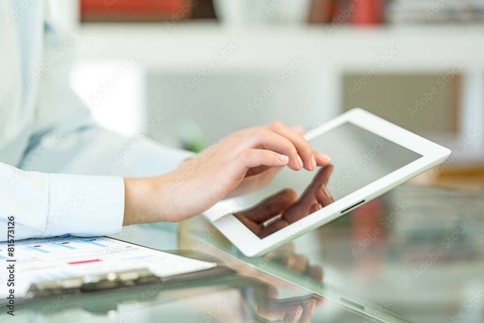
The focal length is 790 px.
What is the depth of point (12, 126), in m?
0.80
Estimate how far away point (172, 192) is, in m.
0.64
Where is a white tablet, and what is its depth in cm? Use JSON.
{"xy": [343, 179], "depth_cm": 65.7}
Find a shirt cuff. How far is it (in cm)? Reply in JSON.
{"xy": [85, 206], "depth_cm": 62.7}
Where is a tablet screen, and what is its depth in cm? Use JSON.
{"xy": [332, 178], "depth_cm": 66.5}
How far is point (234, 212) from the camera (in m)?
0.67
